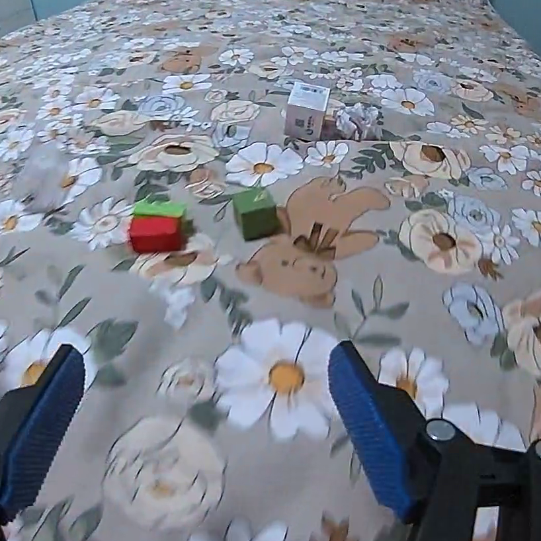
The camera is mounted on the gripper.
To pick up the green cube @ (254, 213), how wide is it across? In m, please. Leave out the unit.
0.034

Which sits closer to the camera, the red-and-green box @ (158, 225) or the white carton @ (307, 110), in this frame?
red-and-green box

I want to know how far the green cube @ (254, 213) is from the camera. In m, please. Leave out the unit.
0.313

